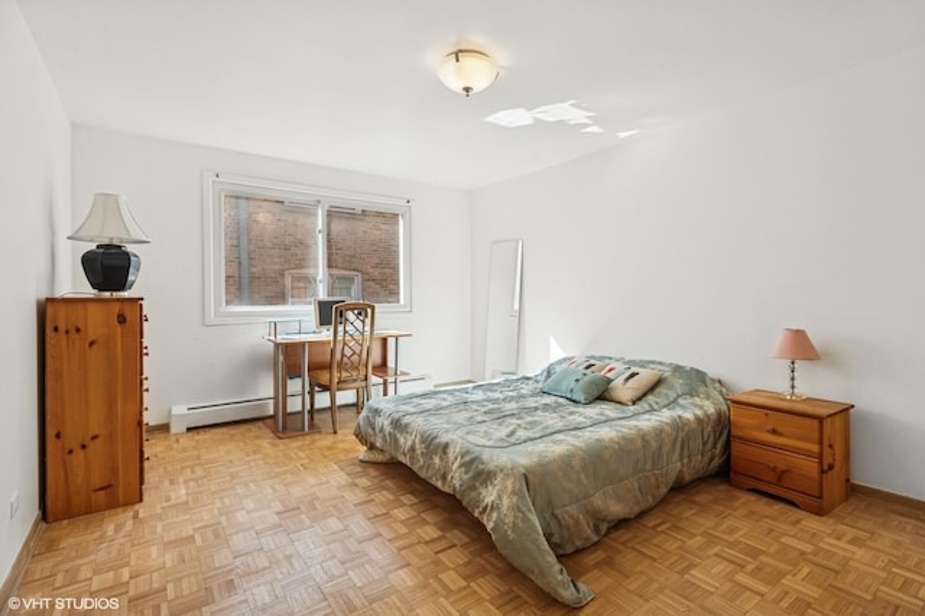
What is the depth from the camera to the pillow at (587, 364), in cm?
364.1
